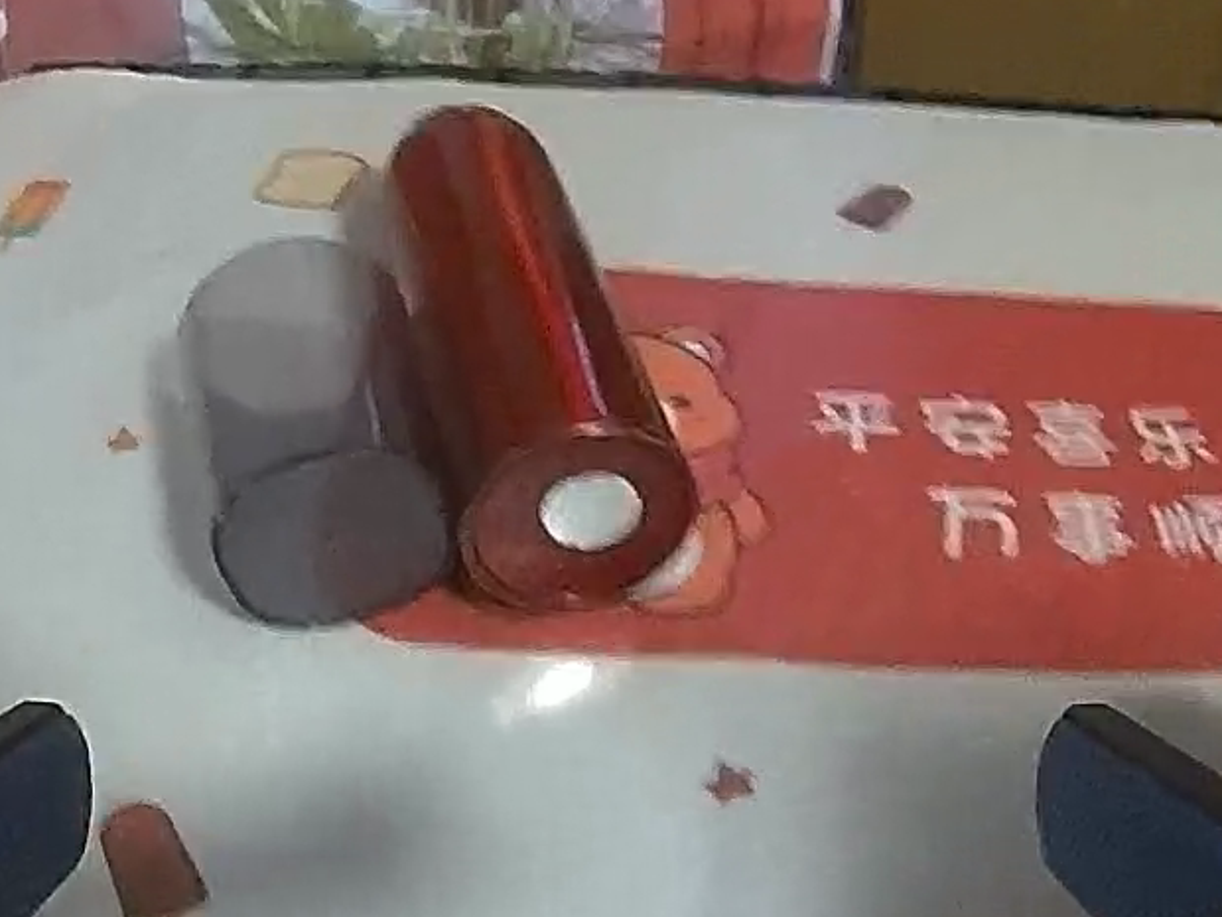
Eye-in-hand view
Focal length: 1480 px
the red cylinder - width = 5.5cm.
